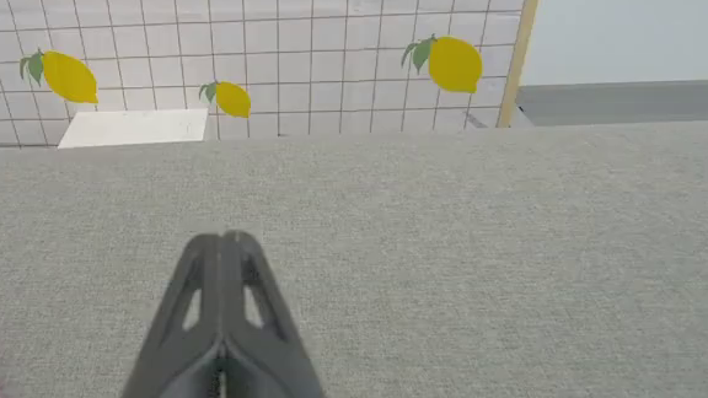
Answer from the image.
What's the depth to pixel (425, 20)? About 85.9 centimetres.
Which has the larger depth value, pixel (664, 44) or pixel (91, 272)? Looks like pixel (664, 44).
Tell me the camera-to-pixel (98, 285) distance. About 28.6 centimetres from the camera.
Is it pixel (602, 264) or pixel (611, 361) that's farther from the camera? Pixel (602, 264) is farther.
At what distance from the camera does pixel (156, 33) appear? Roughly 81.1 centimetres from the viewpoint.
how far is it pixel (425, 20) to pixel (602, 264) I'd say 59.2 centimetres.
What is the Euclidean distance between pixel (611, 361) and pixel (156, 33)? Straight line: 71.5 centimetres.
